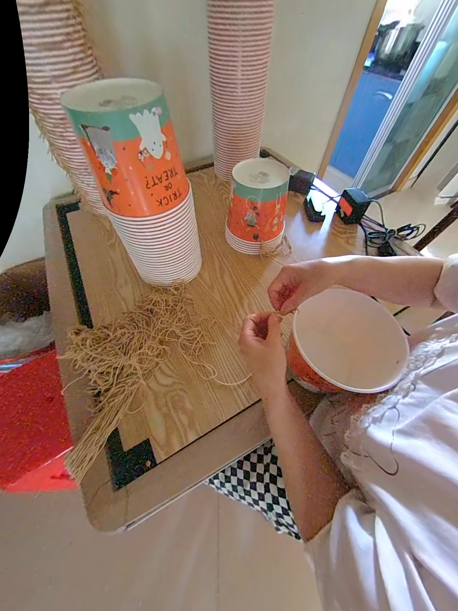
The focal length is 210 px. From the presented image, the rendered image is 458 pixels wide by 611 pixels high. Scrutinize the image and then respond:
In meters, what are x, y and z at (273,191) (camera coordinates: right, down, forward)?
(0.093, -0.240, 0.439)

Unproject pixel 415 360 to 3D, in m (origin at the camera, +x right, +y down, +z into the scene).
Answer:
(0.247, 0.073, 0.277)

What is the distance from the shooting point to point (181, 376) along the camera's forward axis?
0.400 meters

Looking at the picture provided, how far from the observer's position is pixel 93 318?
47.3 cm

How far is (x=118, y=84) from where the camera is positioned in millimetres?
302

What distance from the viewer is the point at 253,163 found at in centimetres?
47.6

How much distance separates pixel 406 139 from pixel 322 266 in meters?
2.232

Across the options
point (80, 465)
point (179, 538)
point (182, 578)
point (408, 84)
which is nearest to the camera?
point (80, 465)

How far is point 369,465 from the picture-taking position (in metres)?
0.217

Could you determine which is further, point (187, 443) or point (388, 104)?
point (388, 104)

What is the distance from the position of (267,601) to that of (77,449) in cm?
44.6

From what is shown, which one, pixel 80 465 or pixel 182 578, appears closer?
pixel 80 465

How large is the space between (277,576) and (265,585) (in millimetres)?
34

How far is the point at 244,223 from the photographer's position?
504 millimetres

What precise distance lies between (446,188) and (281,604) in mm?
2844

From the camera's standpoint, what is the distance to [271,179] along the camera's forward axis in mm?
467

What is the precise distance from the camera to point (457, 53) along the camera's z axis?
1236 millimetres

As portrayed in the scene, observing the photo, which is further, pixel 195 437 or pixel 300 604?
pixel 300 604

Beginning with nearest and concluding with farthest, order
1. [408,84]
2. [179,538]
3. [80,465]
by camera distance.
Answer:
[80,465]
[179,538]
[408,84]

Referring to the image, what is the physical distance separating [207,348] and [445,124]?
2586 mm

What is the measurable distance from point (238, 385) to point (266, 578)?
402 millimetres

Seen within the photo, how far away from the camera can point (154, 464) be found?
1.097 feet

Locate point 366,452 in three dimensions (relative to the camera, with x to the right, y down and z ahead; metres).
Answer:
(0.150, 0.161, 0.228)
